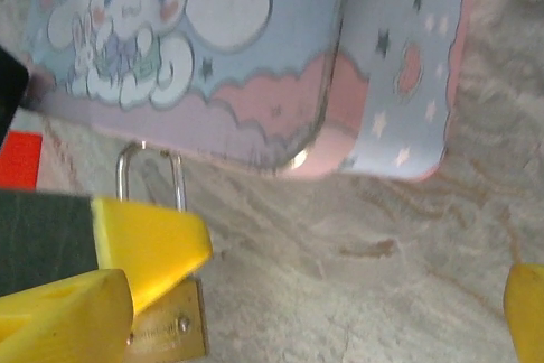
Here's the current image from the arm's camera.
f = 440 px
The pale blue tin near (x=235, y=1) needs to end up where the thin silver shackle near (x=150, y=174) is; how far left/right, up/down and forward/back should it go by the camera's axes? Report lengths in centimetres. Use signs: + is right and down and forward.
[-7.4, 5.8, 14.1]
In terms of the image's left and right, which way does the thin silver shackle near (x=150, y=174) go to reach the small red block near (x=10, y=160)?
left
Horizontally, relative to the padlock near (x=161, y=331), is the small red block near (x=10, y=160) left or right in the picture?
left
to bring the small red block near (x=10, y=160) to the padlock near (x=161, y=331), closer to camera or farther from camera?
closer
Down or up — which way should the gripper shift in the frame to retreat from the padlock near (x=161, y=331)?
up
